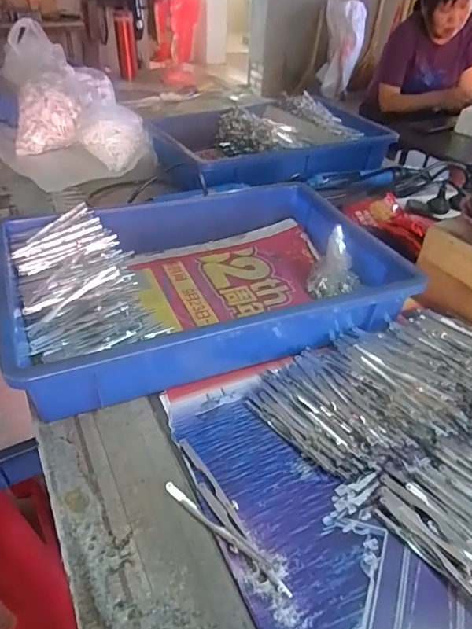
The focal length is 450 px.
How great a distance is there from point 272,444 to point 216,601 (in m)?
0.136

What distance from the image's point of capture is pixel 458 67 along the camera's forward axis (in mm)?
1941

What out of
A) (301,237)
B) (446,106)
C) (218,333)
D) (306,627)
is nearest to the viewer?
(306,627)

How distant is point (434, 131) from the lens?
1.678 metres

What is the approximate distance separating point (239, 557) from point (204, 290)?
0.340 meters

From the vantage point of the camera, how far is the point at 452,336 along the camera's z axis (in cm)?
48.6

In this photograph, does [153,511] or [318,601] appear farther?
[153,511]

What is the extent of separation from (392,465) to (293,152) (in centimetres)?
59.2

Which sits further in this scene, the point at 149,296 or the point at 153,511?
the point at 149,296

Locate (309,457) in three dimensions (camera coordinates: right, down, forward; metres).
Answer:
(0.064, 0.125, 0.389)

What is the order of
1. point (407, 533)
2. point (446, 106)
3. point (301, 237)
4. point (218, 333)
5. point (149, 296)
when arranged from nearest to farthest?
point (407, 533)
point (218, 333)
point (149, 296)
point (301, 237)
point (446, 106)

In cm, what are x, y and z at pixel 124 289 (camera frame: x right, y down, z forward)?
(-12.0, -2.7, 48.2)

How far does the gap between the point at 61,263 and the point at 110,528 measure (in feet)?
0.958

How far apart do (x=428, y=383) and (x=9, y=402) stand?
54.1 centimetres

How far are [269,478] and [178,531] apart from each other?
85 millimetres

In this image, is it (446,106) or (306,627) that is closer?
(306,627)

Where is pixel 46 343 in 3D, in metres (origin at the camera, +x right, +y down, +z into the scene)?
(-0.193, 0.030, 0.451)

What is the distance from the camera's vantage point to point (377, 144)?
2.936ft

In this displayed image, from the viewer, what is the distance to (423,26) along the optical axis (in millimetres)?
1840

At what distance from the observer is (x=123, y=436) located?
40.0cm

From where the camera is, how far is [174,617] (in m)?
0.290

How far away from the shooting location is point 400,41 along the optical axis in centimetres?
184.8

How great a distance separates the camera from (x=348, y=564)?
1.060 feet
